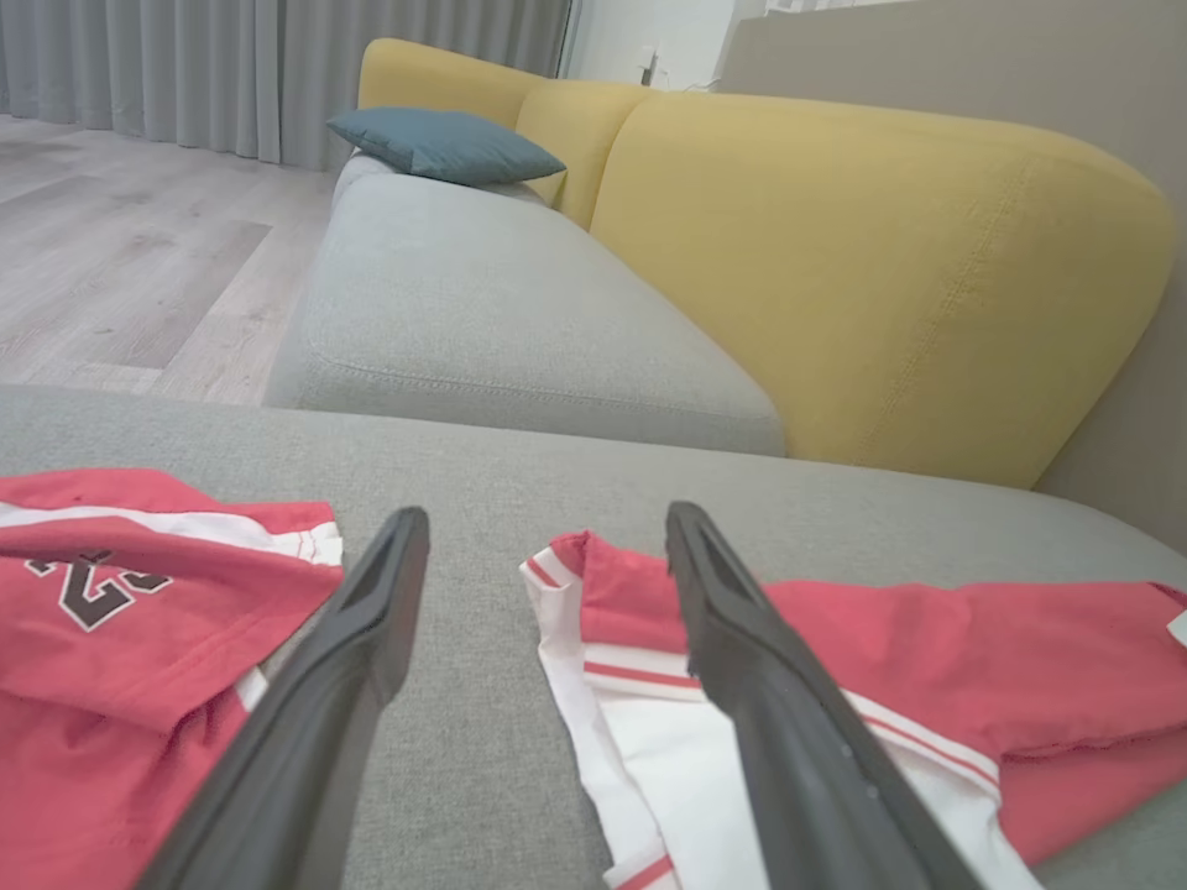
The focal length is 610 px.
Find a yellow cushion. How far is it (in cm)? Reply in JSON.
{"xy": [914, 257], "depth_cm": 60.2}
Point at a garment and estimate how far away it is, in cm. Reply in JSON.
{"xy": [17, 628], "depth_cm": 16.3}
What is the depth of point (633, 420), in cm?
61.6
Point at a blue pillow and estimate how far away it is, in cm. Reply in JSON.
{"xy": [451, 146], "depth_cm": 148.7}
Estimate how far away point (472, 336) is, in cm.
60.6
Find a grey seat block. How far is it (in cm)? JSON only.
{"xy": [479, 323], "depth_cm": 62.7}
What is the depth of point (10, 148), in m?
2.213
